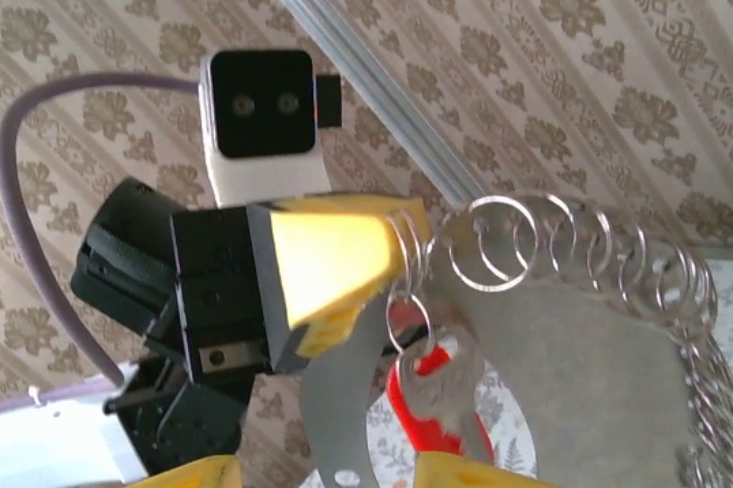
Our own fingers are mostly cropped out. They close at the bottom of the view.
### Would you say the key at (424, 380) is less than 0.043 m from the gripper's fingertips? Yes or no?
No.

